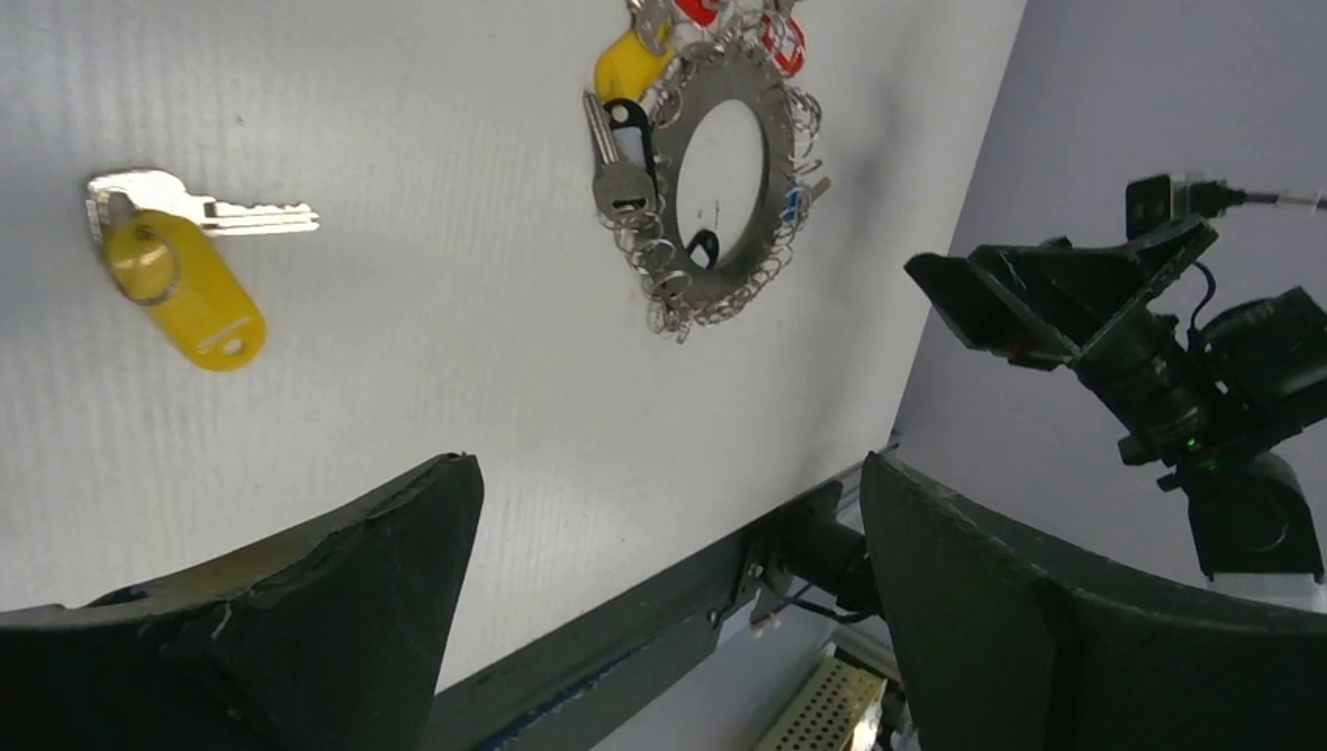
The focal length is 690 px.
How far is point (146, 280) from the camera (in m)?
0.180
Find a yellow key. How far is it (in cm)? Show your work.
Pixel: (172, 274)
Edge pixels: (131, 221), (242, 364)
Apparent span = √((242 − 131)² + (364 − 221)²) = 181 px
Actual span ≈ 4.7 cm
Depth = focal length × actual span ÷ apparent span = 690 × 4.7 ÷ 181 = 17.9 cm
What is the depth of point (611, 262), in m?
0.342
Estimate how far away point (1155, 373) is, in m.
0.412
